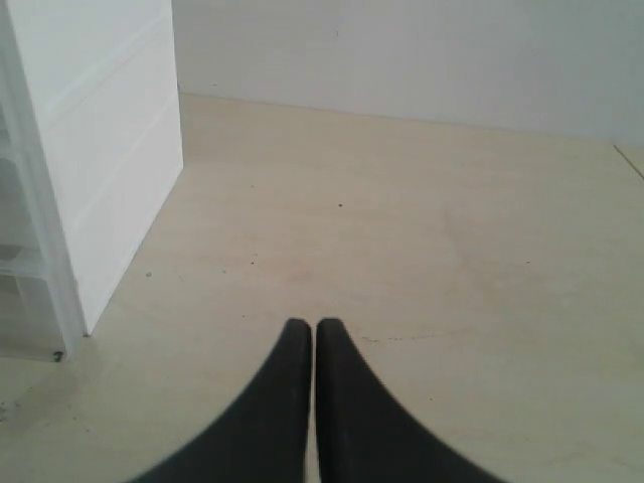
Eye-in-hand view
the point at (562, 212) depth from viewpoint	52.6 centimeters
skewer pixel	No skewer in this image
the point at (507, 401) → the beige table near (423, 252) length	15.2 centimeters
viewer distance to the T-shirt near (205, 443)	Not found
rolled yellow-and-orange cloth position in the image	No rolled yellow-and-orange cloth in this image
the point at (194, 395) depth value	28.5 centimeters
